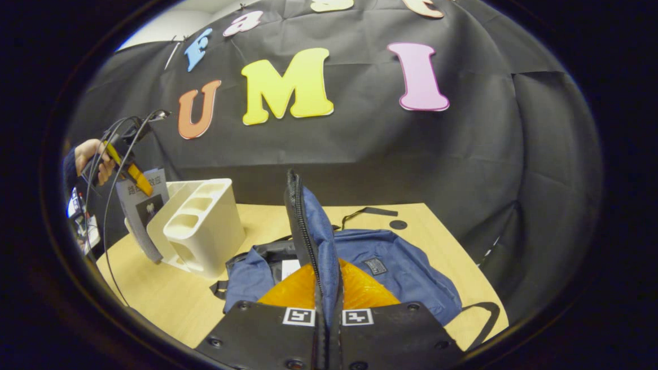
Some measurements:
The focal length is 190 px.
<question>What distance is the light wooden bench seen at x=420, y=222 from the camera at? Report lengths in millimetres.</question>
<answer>518 mm</answer>
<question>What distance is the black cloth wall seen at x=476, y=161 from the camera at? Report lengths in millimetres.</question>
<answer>488 mm</answer>
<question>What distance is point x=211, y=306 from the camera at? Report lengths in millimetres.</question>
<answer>226 mm</answer>
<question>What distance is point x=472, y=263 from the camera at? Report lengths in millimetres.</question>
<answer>294 mm</answer>
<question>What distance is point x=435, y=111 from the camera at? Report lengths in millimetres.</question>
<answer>471 mm</answer>
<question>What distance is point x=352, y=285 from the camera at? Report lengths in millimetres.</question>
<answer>98 mm</answer>
